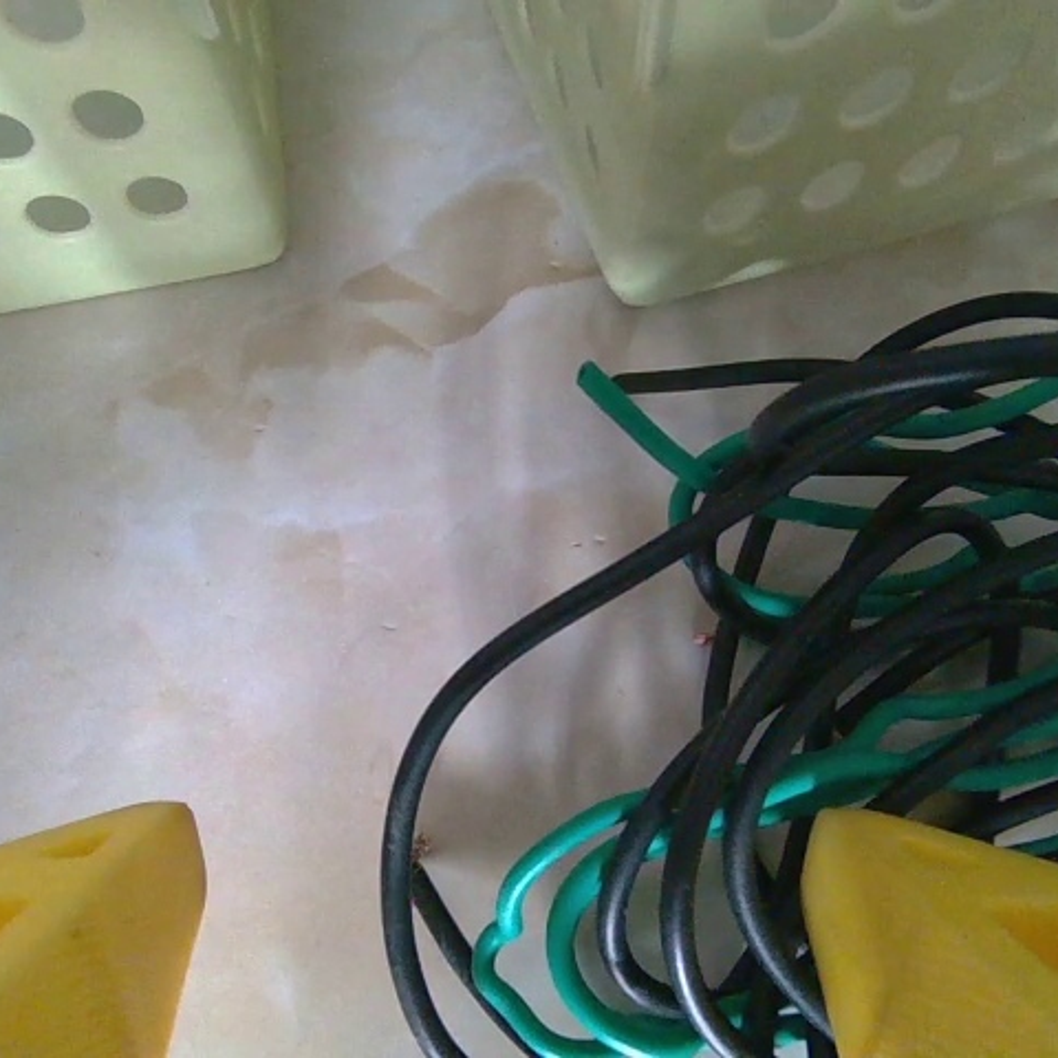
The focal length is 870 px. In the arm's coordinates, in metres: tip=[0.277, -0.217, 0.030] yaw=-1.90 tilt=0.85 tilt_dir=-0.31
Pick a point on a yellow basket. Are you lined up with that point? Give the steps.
Yellow basket: at (12, 153)
Spot straight below the gripper: (502, 856)
Gap right in the picture ≈ -0.064 m
Gap up in the picture ≈ 0.085 m
Picture right, in the arm's axes = (cos(yaw), sin(yaw)) = (cos(-1.90), sin(-1.90)) = (-0.323, -0.946)
Picture up, in the arm's axes = (-sin(yaw), cos(yaw)) = (0.946, -0.323)
Move = gap right × picture right + gap up × picture up = -0.064 × (-0.323, -0.946) + 0.085 × (0.946, -0.323) = (0.101, 0.033) m
Target = tip + move = (0.277, -0.217) + (0.101, 0.033) = (0.378, -0.184) m
Length of the move = √(0.101² + 0.033²) = 0.106 m
Lined up (within 0.02 m)? 0.106 ≥ 0.02, so no
